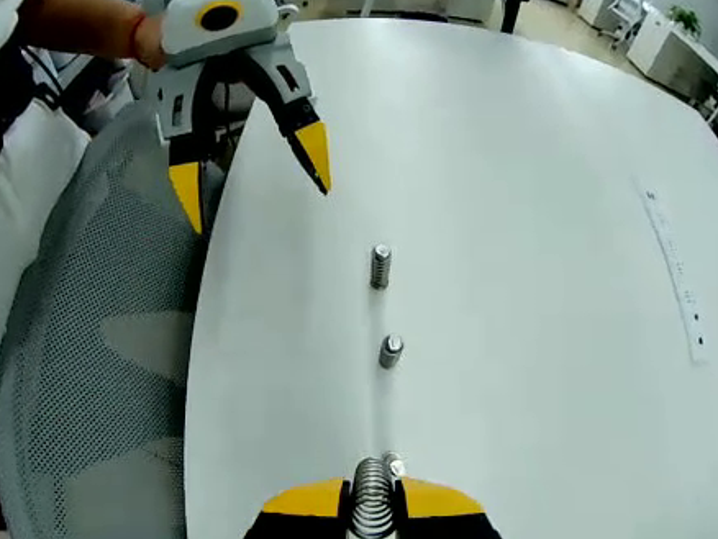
Which is farther from the spot the photo was taken from, the spot at (431, 197) or the spot at (369, 528)?
=> the spot at (431, 197)
Depth estimate for the spot at (366, 529), please. Roughly is fine. Don't use digits.
=> nine centimetres
How far is the spot at (495, 302) from where the picture was taken? Roughly is fine. Don't use digits.
=> thirty-one centimetres
